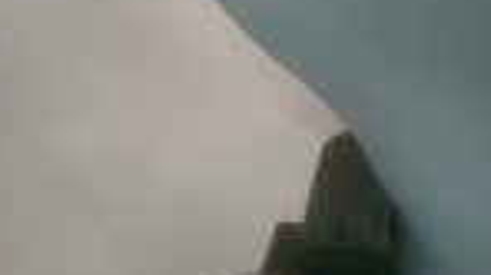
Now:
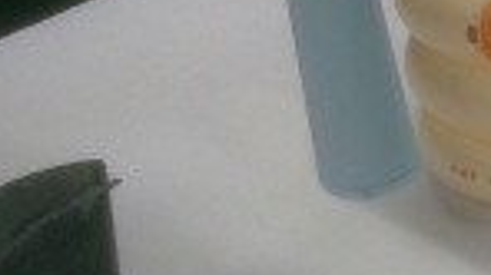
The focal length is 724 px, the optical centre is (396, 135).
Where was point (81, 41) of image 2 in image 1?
out of view
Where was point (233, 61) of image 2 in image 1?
out of view
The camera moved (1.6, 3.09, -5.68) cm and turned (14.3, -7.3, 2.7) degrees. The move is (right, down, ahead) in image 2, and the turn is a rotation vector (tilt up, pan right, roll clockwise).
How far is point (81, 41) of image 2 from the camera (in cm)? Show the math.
In image 1: out of view, so can't triangulate
Depth ≈ 49.7 cm
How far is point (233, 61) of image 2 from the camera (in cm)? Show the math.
In image 1: out of view, so can't triangulate
Depth ≈ 44.0 cm
